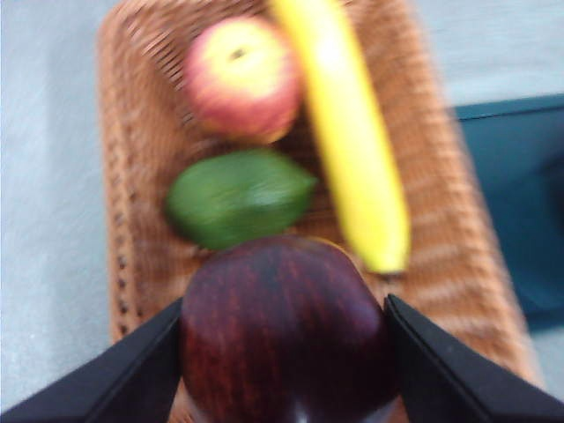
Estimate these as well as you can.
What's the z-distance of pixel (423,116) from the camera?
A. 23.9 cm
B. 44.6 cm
A. 23.9 cm
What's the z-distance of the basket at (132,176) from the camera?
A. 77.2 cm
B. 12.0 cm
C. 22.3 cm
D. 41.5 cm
C. 22.3 cm
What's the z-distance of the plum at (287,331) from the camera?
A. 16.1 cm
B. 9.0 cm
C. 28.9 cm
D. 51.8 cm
B. 9.0 cm
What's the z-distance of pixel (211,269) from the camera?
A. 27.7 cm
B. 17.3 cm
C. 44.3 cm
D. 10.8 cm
D. 10.8 cm
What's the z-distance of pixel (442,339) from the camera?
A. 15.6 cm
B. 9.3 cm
B. 9.3 cm
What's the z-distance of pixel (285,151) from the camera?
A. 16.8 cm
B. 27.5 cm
B. 27.5 cm
